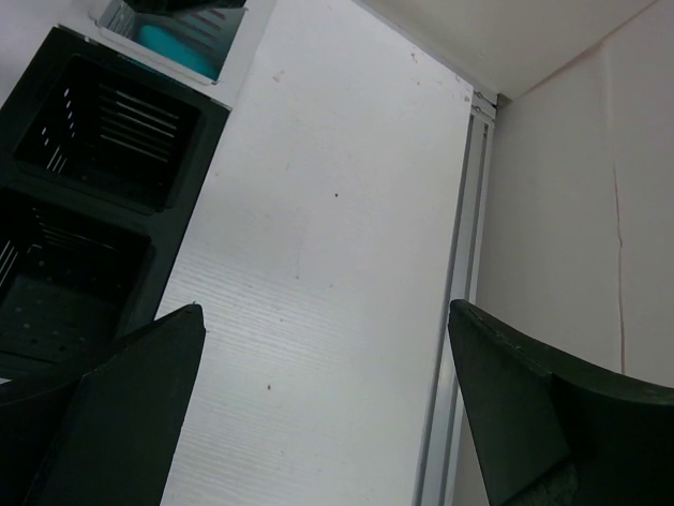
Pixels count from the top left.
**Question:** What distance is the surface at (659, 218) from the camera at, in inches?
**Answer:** 16 in

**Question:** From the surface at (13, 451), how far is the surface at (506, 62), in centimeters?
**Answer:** 71 cm

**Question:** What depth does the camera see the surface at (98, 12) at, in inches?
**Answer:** 10 in

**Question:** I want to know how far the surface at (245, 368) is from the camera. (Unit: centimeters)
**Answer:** 37 cm

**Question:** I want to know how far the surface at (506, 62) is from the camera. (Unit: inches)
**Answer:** 25 in

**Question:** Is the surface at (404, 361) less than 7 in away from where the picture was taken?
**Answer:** No

